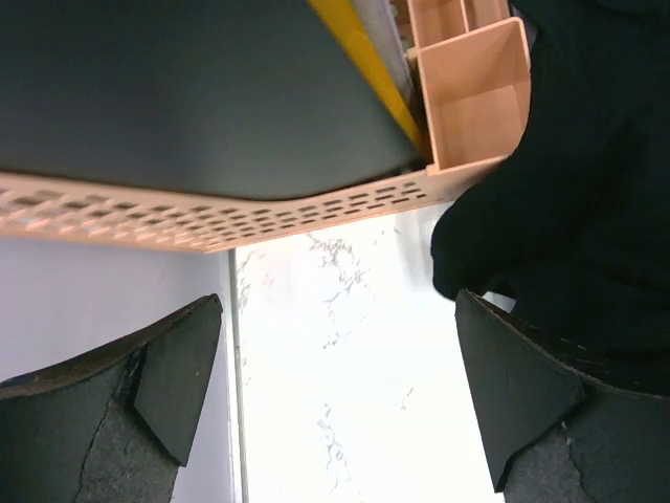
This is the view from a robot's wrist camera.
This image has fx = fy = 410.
- I want to know how far point column 16, row 114 is from the camera.
- 14.0 cm
- I want to know how far point column 499, row 180 is from the camera.
- 25.5 cm
- I want to know how far point column 262, row 314 is from the camera.
- 39.9 cm
